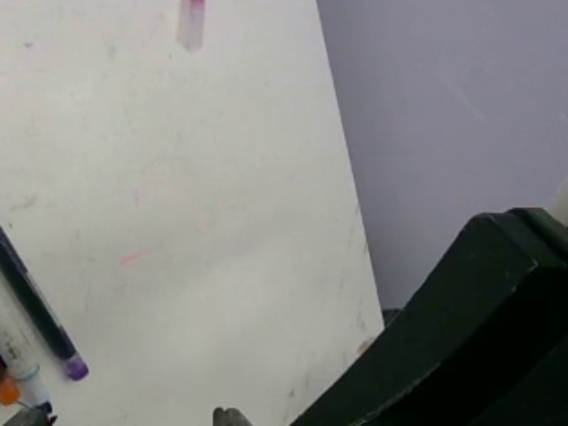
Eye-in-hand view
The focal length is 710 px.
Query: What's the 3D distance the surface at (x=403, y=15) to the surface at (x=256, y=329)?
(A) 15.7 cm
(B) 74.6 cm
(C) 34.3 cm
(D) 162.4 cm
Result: (C)
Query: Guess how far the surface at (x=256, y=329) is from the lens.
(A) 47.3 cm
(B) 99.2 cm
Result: (A)
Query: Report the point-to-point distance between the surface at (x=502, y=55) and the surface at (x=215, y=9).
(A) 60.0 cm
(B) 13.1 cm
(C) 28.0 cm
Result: (C)
